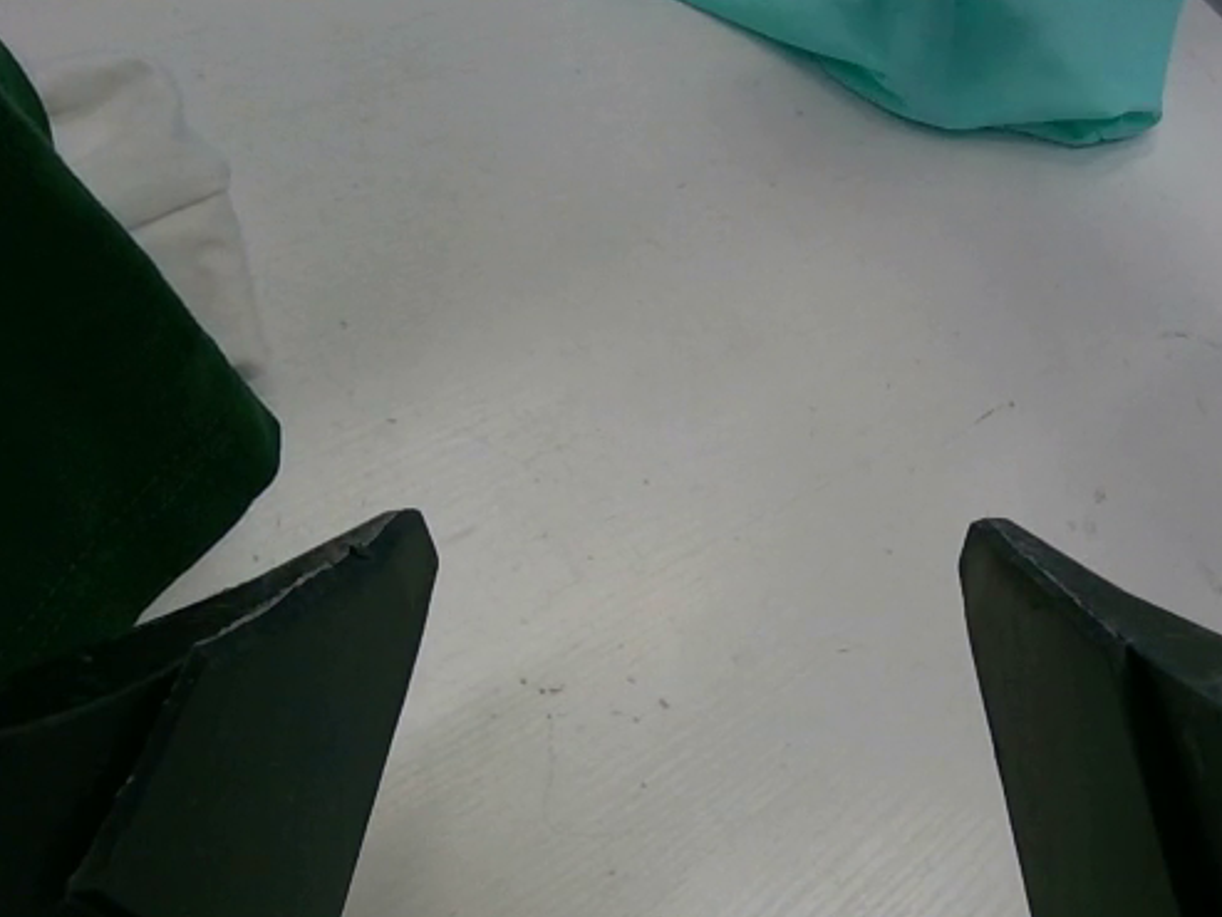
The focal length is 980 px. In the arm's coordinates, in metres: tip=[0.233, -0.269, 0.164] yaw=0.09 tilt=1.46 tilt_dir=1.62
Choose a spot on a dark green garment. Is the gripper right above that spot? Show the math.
Dark green garment: at (115, 444)
Spot straight below the gripper: (543, 766)
Gap right in the picture ≈ -0.095 m
Gap up in the picture ≈ 0.024 m
Picture right, in the arm's axes = (cos(yaw), sin(yaw)) = (cos(0.09), sin(0.09)) = (0.996, 0.090)
Picture up, in the arm's axes = (-sin(yaw), cos(yaw)) = (-0.090, 0.996)
Move = gap right × picture right + gap up × picture up = -0.095 × (0.996, 0.090) + 0.024 × (-0.090, 0.996) = (-0.097, 0.015) m
New position = tip + move = (0.233, -0.269) + (-0.097, 0.015) = (0.136, -0.254) m
Distance to move = √((-0.097)² + 0.015²) = 0.098 m
Lined up (within 0.02 m)? 0.098 ≥ 0.02, so no
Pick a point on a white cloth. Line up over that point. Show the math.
White cloth: at (115, 110)
Spot straight below the gripper: (543, 766)
Gap right in the picture ≈ -0.147 m
Gap up in the picture ≈ 0.158 m
Picture right, in the arm's axes = (cos(yaw), sin(yaw)) = (cos(0.09), sin(0.09)) = (0.996, 0.090)
Picture up, in the arm's axes = (-sin(yaw), cos(yaw)) = (-0.090, 0.996)
Move = gap right × picture right + gap up × picture up = -0.147 × (0.996, 0.090) + 0.158 × (-0.090, 0.996) = (-0.161, 0.144) m
New position = tip + move = (0.233, -0.269) + (-0.161, 0.144) = (0.072, -0.125) m
Distance to move = √((-0.161)² + 0.144²) = 0.216 m
Already lined up (within 0.02 m)? 0.216 ≥ 0.02, so no
